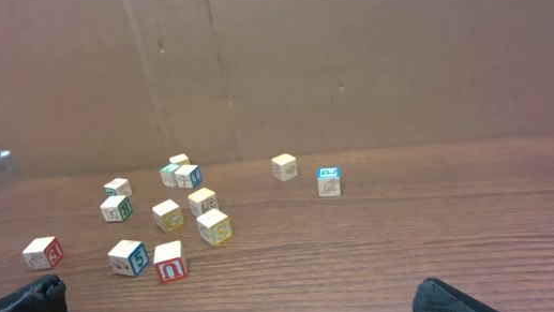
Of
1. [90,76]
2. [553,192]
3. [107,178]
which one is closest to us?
[553,192]

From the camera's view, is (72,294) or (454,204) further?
(454,204)

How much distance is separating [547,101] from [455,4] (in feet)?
0.683

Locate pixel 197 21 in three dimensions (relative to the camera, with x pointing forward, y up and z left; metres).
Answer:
(0.564, 0.218, 0.130)

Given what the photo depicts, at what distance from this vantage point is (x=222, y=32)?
0.566 metres

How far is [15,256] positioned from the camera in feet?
1.504

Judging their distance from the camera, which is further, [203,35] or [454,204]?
[203,35]

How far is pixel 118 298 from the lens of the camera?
358 millimetres

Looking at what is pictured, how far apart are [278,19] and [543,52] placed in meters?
0.386

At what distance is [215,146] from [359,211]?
1.034ft

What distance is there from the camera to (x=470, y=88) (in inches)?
22.22

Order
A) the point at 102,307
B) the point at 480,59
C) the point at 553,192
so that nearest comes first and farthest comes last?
the point at 102,307, the point at 553,192, the point at 480,59

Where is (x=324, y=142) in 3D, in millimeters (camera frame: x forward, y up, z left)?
(628, 24, -82)

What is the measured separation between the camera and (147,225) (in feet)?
1.596

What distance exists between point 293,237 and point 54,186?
544 mm

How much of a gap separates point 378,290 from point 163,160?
49.6 cm

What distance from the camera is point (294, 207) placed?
48.0cm

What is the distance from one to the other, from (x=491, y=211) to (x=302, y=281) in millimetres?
236

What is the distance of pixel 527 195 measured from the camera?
433 millimetres

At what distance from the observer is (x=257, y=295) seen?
33.9 cm

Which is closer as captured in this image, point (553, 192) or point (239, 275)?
point (239, 275)

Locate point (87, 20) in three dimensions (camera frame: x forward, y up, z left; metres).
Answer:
(0.582, 0.235, 0.329)

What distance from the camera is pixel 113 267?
0.407m
